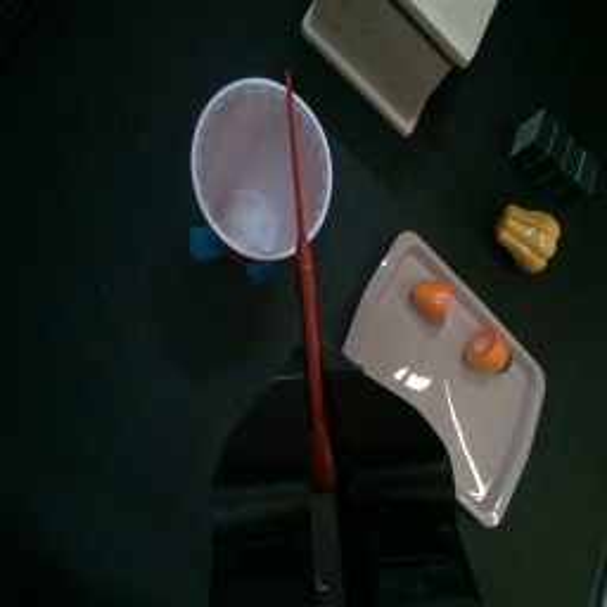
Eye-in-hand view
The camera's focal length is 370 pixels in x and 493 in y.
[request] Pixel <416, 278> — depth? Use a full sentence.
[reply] Pixel <416, 278> has a depth from the camera of 404 millimeters.
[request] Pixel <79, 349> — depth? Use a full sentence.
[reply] Pixel <79, 349> has a depth from the camera of 320 millimeters.
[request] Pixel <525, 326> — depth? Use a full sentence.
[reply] Pixel <525, 326> has a depth from the camera of 442 millimeters.
